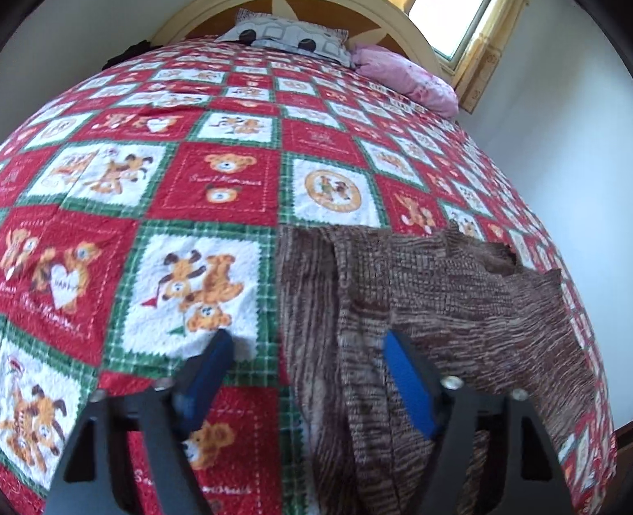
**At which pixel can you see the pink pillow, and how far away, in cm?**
(406,77), 89 cm

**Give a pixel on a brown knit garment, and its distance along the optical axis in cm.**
(438,300), 16 cm

